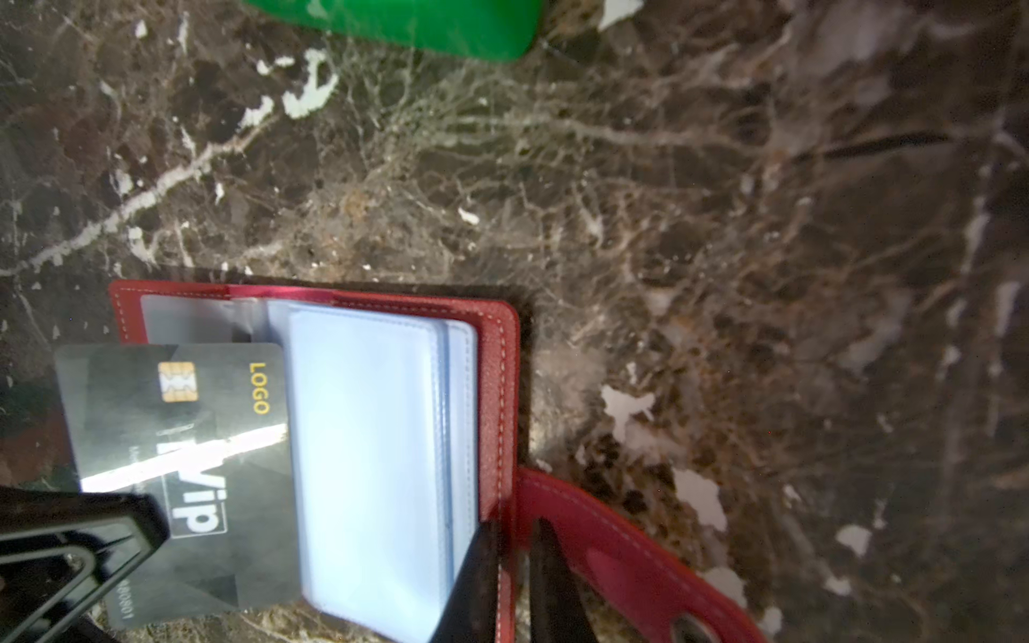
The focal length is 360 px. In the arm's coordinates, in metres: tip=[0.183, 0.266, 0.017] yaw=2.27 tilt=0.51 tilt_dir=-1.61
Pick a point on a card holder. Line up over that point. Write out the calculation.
Card holder: pixel (499, 378)
Going straight down, the gripper lands at: (510, 535)
Offset right in the picture ≈ -0.001 m
Offset up in the picture ≈ 0.041 m
Picture right, in the arm's axes = (cos(yaw), sin(yaw)) = (cos(2.27), sin(2.27)) = (-0.644, 0.765)
Picture up, in the arm's axes = (-sin(yaw), cos(yaw)) = (-0.765, -0.644)
Move = offset right · picture right + offset up · picture up = -0.001 · (-0.644, 0.765) + 0.041 · (-0.765, -0.644) = (-0.031, -0.027) m
Target = tip + move = (0.183, 0.266) + (-0.031, -0.027) = (0.152, 0.239) m
Distance to move = √((-0.031)² + (-0.027)²) = 0.041 m
Already lined up (within 0.02 m)? 0.041 ≥ 0.02, so no
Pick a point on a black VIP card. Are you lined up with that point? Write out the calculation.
Black VIP card: pixel (184, 434)
Going straight down, the gripper lands at: (510, 535)
Offset right in the picture ≈ -0.093 m
Offset up in the picture ≈ 0.022 m
Picture right, in the arm's axes = (cos(yaw), sin(yaw)) = (cos(2.27), sin(2.27)) = (-0.644, 0.765)
Picture up, in the arm's axes = (-sin(yaw), cos(yaw)) = (-0.765, -0.644)
Move = offset right · picture right + offset up · picture up = -0.093 · (-0.644, 0.765) + 0.022 · (-0.765, -0.644) = (0.043, -0.085) m
Target = tip + move = (0.183, 0.266) + (0.043, -0.085) = (0.226, 0.181) m
Distance to move = √(0.043² + (-0.085)²) = 0.095 m
Lined up (within 0.02 m)? 0.095 ≥ 0.02, so no
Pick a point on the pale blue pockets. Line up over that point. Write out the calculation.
Pale blue pockets: pixel (362, 445)
Going straight down, the gripper lands at: (510, 535)
Offset right in the picture ≈ -0.039 m
Offset up in the picture ≈ 0.021 m
Picture right, in the arm's axes = (cos(yaw), sin(yaw)) = (cos(2.27), sin(2.27)) = (-0.644, 0.765)
Picture up, in the arm's axes = (-sin(yaw), cos(yaw)) = (-0.765, -0.644)
Move = offset right · picture right + offset up · picture up = -0.039 · (-0.644, 0.765) + 0.021 · (-0.765, -0.644) = (0.009, -0.043) m
Target = tip + move = (0.183, 0.266) + (0.009, -0.043) = (0.192, 0.223) m
Distance to move = √(0.009² + (-0.043)²) = 0.044 m
Already lined up (within 0.02 m)? 0.044 ≥ 0.02, so no
